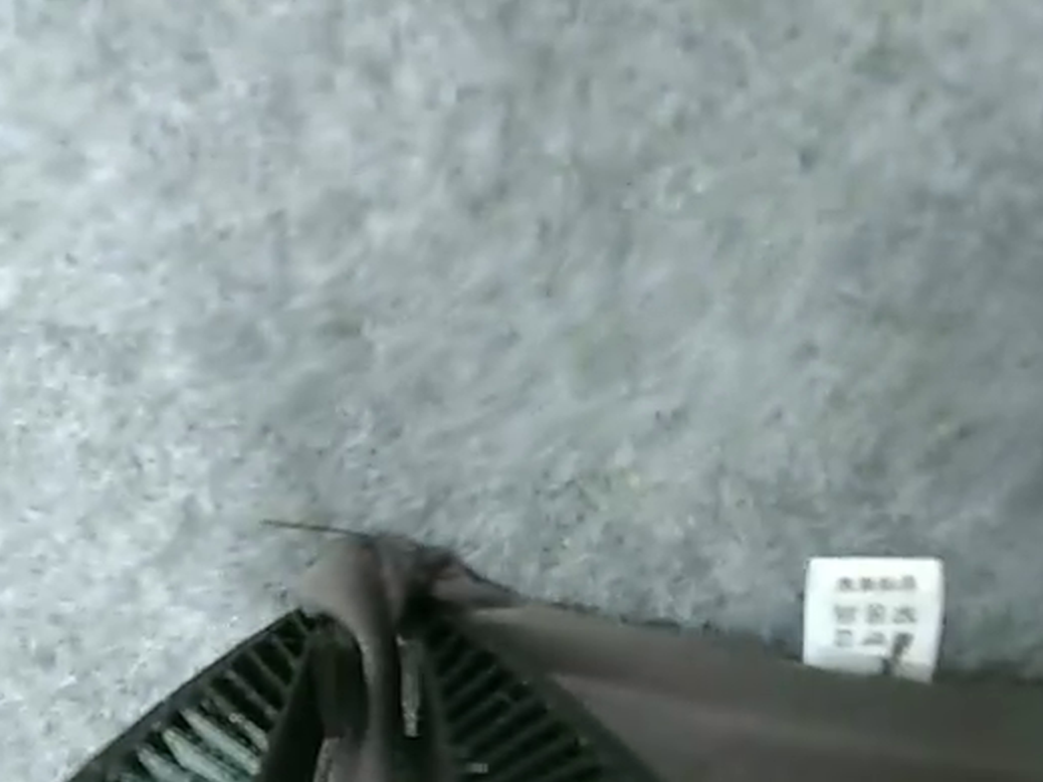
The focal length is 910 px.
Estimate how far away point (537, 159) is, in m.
0.10
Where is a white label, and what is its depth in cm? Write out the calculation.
Location: (873, 616)
Opposite edges: (802, 620), (943, 620)
Size in pixels = 943 - 802 = 141 px
Physical size ≈ 1.7 cm
Depth = focal length * physical size / size in pixels = 910 * 1.7 / 141 = 11.0 cm
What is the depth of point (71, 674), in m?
0.13
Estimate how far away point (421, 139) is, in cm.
10.1
